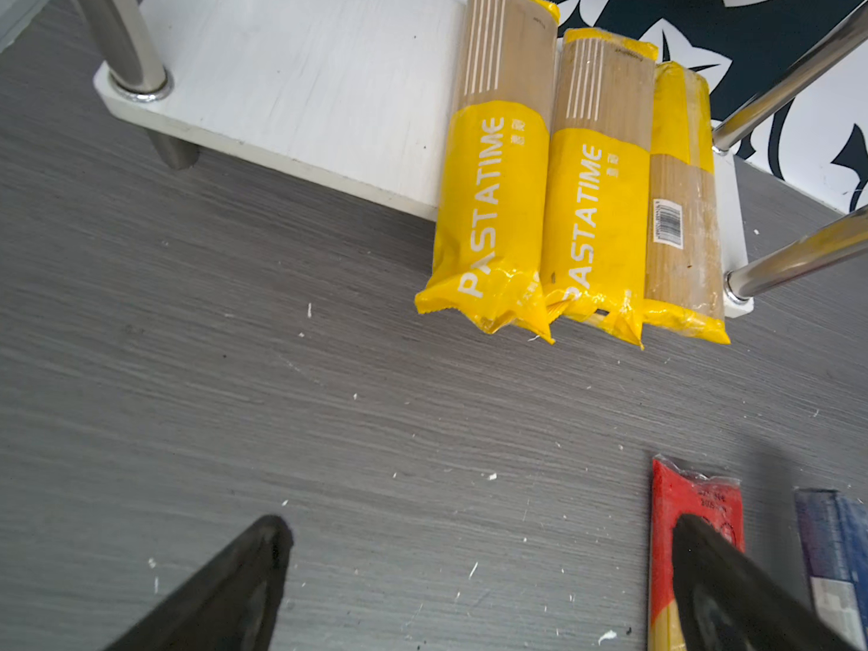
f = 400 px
If the left side of the image is trimmed away right up to the gripper, is the yellow pasta package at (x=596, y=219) removed?
no
If you had to nudge the yellow pasta package into the gripper's reach, which direction, right or left, in the camera frame would you nudge it?
left
